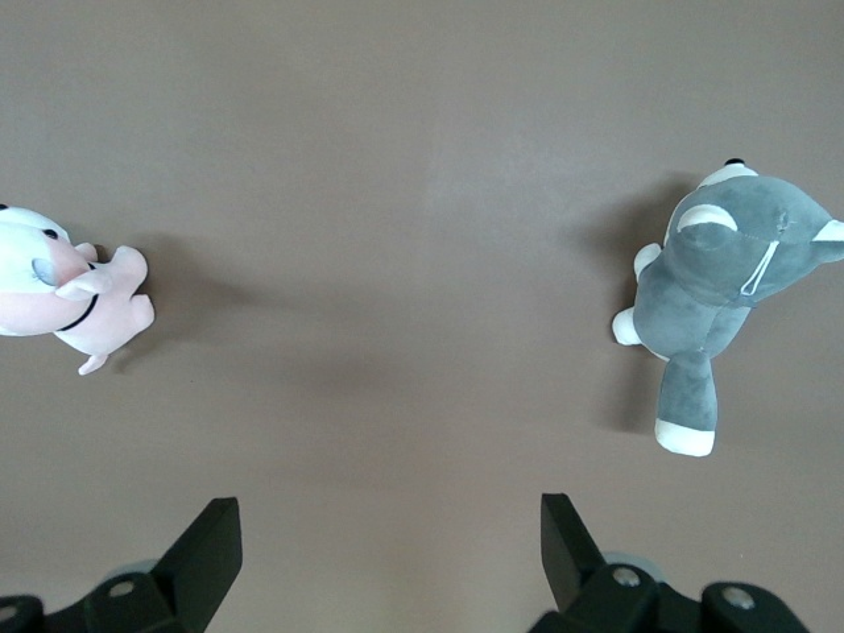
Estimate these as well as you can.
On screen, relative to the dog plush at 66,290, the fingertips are lower.
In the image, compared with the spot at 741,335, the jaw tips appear lower.
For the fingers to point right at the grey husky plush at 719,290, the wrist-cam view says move up.
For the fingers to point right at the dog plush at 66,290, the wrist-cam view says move up.
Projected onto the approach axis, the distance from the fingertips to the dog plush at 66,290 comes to 0.280 metres.
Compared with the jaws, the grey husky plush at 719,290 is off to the right.
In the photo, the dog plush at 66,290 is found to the left of the gripper.
